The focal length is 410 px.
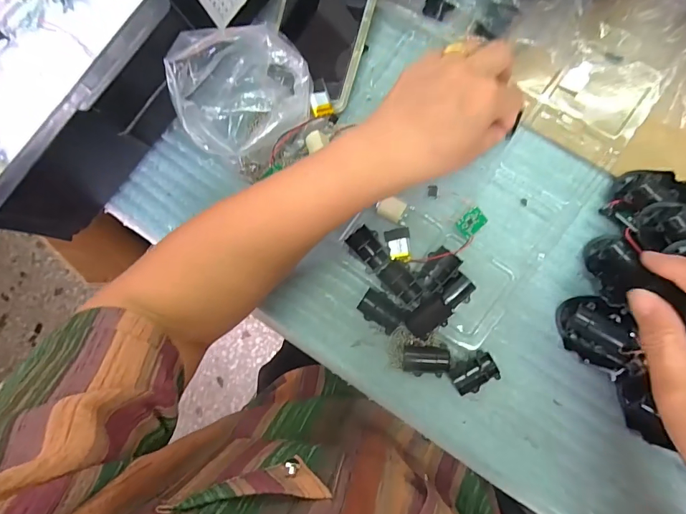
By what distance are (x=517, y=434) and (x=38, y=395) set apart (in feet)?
1.084

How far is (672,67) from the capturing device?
1.118 ft

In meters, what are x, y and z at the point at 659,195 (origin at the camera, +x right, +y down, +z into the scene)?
(0.245, -0.047, 0.319)

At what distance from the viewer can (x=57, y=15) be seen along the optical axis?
0.318m

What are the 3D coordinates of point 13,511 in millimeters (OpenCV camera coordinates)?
(-119, 92, 148)

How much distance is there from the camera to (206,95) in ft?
1.158

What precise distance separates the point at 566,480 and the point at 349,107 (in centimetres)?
36.3

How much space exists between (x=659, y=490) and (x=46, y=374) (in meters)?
0.425

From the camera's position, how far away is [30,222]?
324 millimetres

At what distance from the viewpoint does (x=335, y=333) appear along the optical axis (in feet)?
1.193

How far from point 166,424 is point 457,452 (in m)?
0.231

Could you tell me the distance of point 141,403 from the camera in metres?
0.219

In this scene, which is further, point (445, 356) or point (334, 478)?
point (445, 356)

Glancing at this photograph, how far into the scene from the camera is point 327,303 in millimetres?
366

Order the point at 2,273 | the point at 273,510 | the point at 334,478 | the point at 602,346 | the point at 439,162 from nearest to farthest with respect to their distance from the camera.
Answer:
the point at 273,510, the point at 334,478, the point at 439,162, the point at 602,346, the point at 2,273

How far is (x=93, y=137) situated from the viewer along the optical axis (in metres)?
0.308

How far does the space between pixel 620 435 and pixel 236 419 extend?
0.306 meters

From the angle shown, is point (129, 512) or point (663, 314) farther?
point (663, 314)

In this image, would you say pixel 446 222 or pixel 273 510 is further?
pixel 446 222

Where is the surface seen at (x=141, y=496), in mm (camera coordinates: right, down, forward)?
(-100, 120, 205)

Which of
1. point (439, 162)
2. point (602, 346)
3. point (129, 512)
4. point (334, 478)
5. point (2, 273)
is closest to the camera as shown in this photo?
point (129, 512)

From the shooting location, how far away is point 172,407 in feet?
0.781

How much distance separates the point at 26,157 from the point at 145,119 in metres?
0.087
